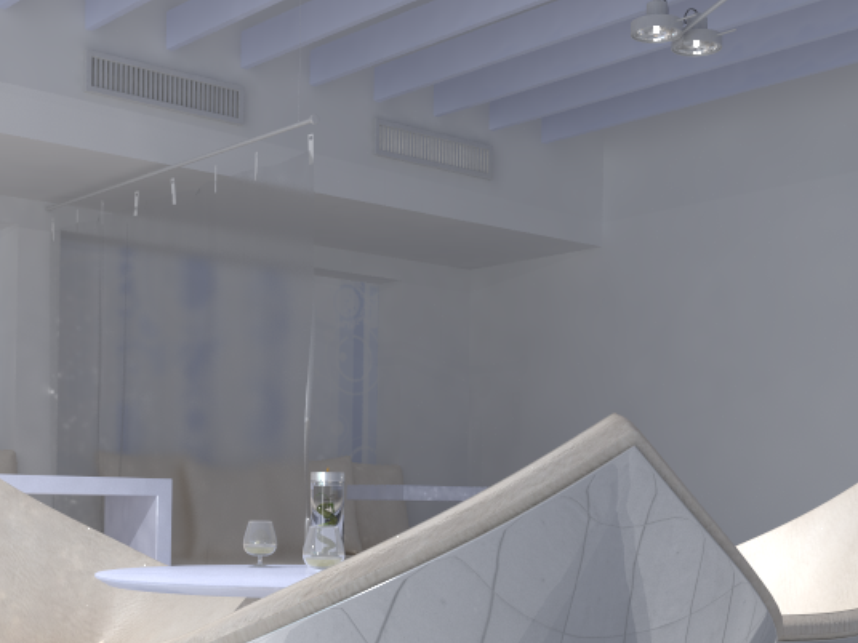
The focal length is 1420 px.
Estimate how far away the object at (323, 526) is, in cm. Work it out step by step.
Endpoints: (323, 470), (323, 568)
True size ≈ 18.1 cm
Apparent size = 568 - 470 = 98 px
Distance = focal length × true size / apparent size = 1420 × 18.1 / 98 = 262.3 cm
